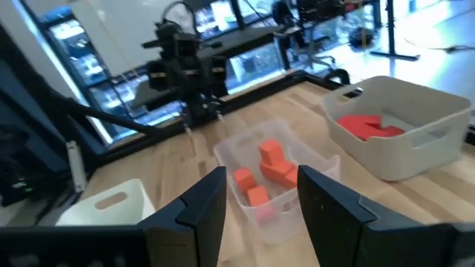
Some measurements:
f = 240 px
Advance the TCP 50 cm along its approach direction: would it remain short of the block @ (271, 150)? no
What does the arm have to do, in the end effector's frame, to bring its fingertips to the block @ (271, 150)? Shift 1.5 in to the right, 4.2 in down and 10.4 in forward.
